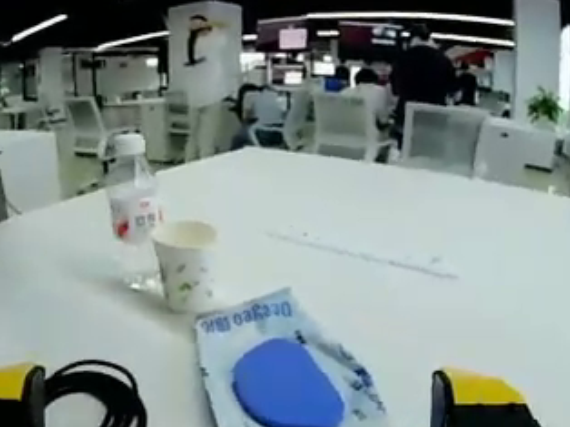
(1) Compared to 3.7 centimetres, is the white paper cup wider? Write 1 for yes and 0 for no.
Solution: 1
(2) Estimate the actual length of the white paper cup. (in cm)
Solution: The physical length of the white paper cup comes to roughly 10 centimetres.
